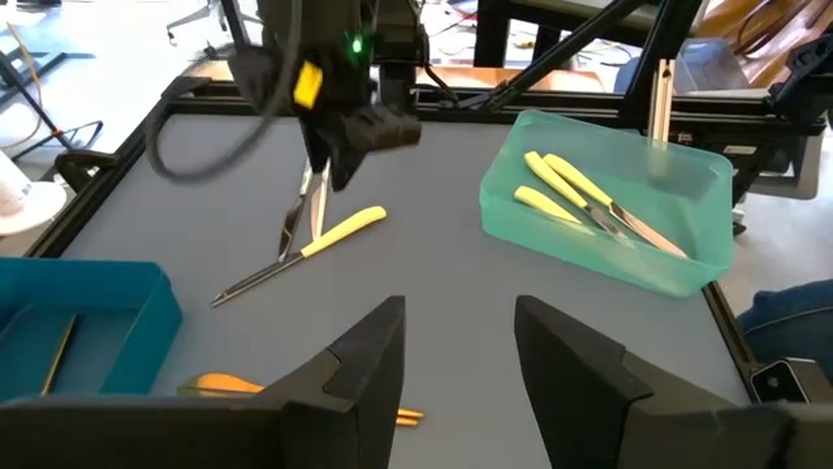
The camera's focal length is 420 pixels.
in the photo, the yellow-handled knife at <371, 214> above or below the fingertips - above
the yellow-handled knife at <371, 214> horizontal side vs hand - left
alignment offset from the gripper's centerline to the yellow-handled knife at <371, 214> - left: 70 mm / down: 90 mm
